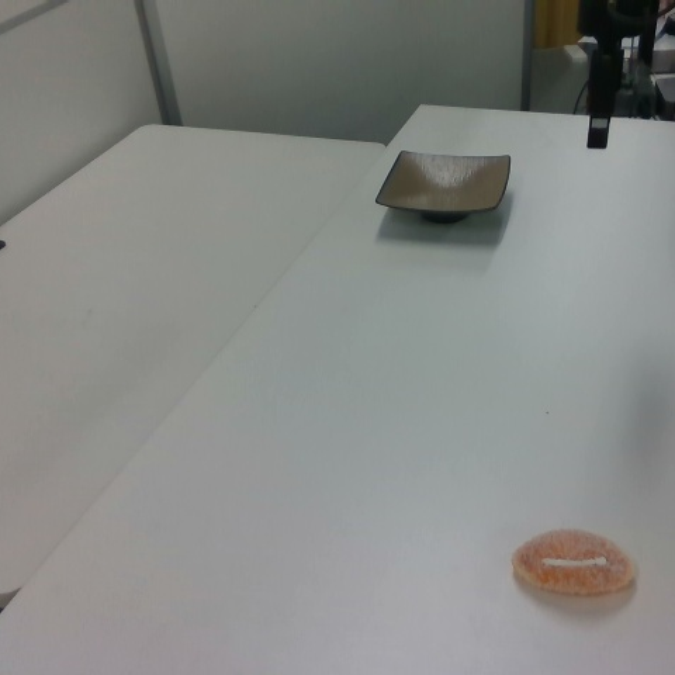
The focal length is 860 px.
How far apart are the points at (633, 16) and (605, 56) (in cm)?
5.3
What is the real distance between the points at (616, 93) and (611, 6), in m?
0.091
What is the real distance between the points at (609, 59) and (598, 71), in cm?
1.5
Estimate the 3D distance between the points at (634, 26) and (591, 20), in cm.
4.6
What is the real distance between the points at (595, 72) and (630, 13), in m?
0.070
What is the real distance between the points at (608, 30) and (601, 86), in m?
0.060
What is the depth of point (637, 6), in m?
0.896
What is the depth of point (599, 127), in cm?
94.2
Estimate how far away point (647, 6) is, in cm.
91.1
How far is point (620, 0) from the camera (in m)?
0.889
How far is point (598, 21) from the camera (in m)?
0.906
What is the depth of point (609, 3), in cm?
89.6
